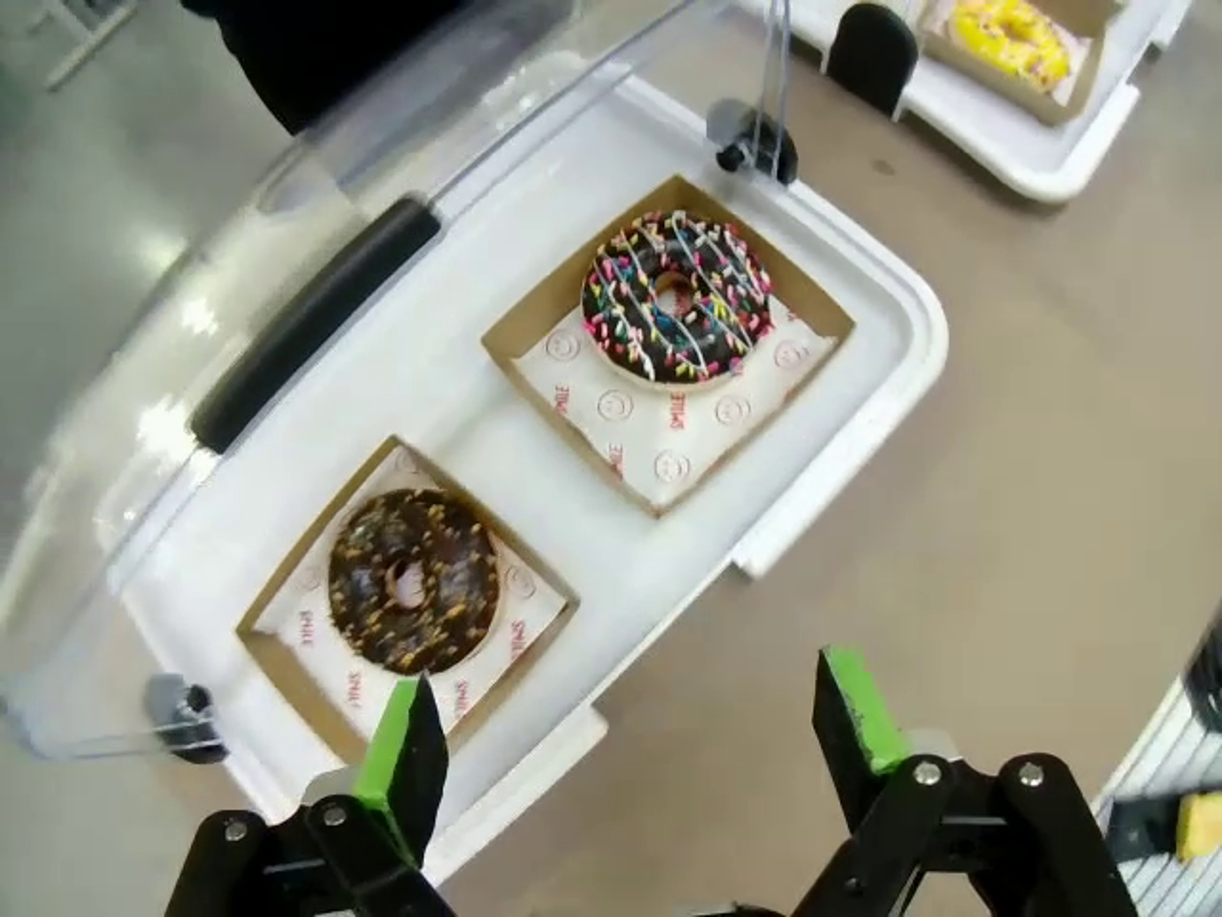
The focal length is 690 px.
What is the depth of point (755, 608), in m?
0.339
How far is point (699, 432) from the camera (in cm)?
33.9
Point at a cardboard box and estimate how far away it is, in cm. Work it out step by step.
Position in the image: (548, 304)
Opposite edges: (566, 440), (766, 240)
Apparent span = √((766 − 566)² + (440 − 240)²) = 283 px
Actual span ≈ 14.6 cm
Depth = focal length × actual span / apparent span = 690 × 14.6 / 283 = 35.6 cm
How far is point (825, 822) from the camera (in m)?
0.314
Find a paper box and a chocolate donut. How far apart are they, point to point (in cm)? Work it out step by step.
Paper box: pixel (655, 440), depth ≈ 33.9 cm
Chocolate donut: pixel (694, 342), depth ≈ 32.2 cm
Offset in the image plane ≈ 4.9 cm
Depth offset = 33.9 − 32.2 = 1.7 cm
Straight-line distance = √(offset in the image plane² + depth offset²) = √(4.9² + 1.7²) = 5.2 cm
